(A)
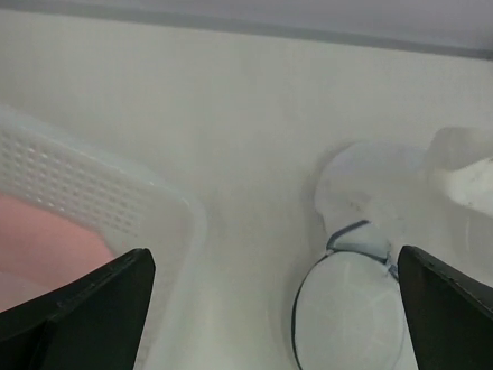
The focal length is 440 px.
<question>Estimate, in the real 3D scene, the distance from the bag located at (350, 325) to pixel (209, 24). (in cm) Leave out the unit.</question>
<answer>43.3</answer>
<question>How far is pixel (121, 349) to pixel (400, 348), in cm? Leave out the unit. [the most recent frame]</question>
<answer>46.1</answer>
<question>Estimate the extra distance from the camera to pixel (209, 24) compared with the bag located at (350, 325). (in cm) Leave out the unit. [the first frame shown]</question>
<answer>11.9</answer>
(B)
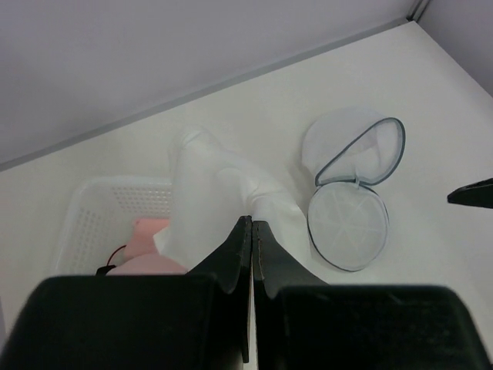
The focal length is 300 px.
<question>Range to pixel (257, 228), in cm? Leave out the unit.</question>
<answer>12.4</answer>
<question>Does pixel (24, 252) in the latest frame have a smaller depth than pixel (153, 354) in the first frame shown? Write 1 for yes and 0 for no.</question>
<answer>0</answer>
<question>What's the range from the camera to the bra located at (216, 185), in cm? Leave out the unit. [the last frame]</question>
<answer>18.6</answer>
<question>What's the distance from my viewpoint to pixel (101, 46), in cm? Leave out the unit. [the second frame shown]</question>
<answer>51.1</answer>
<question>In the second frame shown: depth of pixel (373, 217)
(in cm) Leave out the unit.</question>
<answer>56.7</answer>
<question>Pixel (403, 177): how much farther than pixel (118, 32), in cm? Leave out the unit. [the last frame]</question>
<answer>11.2</answer>
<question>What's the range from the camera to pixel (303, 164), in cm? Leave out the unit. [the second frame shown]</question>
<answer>59.3</answer>
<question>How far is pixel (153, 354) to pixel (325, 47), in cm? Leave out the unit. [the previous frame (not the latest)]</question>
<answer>50.5</answer>
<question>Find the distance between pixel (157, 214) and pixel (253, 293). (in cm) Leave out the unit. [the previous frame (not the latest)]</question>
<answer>15.0</answer>
